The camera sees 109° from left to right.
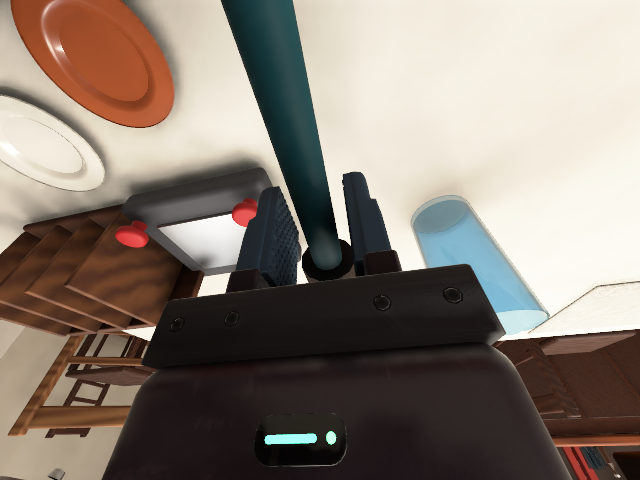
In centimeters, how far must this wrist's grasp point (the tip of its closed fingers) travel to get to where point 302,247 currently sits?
25.8

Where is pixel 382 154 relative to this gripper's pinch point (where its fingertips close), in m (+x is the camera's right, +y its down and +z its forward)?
(0.071, -0.077, 0.128)

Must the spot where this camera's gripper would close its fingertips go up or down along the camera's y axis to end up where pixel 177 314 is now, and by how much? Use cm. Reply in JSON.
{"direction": "down", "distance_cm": 4.2}

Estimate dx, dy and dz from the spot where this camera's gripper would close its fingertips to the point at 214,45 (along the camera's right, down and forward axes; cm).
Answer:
(-8.2, -13.5, 5.2)

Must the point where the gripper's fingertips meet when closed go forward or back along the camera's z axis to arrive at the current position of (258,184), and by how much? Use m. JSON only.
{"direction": "forward", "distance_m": 0.115}

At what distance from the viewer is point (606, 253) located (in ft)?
1.388

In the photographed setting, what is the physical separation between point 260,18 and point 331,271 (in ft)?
0.358

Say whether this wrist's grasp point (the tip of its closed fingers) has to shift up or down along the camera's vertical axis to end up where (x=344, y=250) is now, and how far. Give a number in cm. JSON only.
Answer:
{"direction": "down", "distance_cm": 2.5}

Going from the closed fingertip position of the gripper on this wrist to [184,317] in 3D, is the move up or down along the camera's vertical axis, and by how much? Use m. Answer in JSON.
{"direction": "down", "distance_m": 0.043}

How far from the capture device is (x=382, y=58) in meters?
0.191

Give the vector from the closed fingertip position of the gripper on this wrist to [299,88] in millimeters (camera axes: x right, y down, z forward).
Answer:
(-5, -27, -61)

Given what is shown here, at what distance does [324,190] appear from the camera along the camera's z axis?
98mm

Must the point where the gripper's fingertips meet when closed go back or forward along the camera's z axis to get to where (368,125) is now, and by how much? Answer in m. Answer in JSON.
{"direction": "forward", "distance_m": 0.103}

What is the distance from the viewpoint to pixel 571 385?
5.223 feet

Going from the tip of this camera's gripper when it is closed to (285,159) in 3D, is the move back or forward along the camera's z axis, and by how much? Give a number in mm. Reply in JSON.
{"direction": "back", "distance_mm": 45}

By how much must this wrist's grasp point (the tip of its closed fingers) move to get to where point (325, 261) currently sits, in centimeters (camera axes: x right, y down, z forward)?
(0.4, 3.1, 0.0)

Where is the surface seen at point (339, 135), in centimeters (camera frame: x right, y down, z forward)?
(2.0, -10.9, 24.0)

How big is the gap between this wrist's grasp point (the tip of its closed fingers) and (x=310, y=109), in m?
0.059
